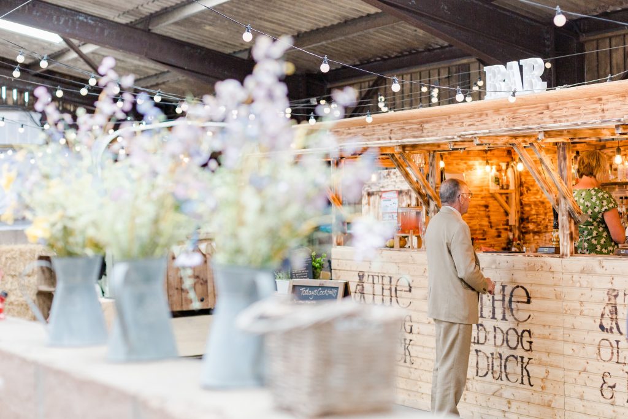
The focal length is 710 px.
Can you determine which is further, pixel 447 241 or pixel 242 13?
pixel 242 13

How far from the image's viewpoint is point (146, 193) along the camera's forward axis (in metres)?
1.98

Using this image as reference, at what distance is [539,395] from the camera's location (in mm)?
5367

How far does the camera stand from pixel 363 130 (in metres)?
6.77

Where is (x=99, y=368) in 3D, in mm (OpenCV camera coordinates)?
(-586, 433, 1938)

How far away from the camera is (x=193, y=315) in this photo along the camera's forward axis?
9.46 meters

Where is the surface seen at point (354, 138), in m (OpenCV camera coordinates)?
(0.38, -0.68, 6.79)

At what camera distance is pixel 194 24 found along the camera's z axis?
451 inches

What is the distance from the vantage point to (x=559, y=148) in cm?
555

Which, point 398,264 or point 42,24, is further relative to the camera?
point 42,24

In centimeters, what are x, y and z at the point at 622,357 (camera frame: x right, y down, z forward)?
(213, 102, 491)

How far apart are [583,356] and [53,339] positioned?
4032 millimetres

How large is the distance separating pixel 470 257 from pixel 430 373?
159 cm

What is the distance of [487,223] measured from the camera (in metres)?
10.0

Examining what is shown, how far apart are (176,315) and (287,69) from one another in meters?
7.65

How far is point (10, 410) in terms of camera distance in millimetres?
2311

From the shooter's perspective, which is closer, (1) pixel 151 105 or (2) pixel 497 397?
(1) pixel 151 105

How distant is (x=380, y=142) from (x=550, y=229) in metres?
4.67

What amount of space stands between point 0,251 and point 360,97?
7.37 m

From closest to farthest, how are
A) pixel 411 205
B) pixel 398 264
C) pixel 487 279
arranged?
pixel 487 279 < pixel 398 264 < pixel 411 205

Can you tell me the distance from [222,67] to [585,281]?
28.0 ft

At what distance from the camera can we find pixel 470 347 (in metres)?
5.73

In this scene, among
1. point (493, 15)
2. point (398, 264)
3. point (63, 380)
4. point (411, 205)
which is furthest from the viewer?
point (411, 205)
